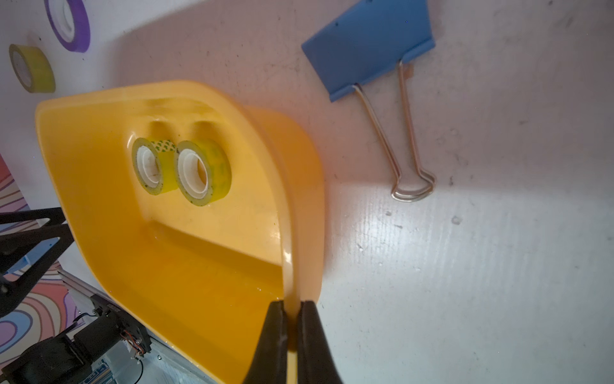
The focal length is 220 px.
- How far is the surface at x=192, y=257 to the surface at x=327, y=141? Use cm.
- 18.4 centimetres.
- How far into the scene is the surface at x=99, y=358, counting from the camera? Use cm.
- 45.8 centimetres.
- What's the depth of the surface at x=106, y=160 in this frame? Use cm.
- 21.2 centimetres.
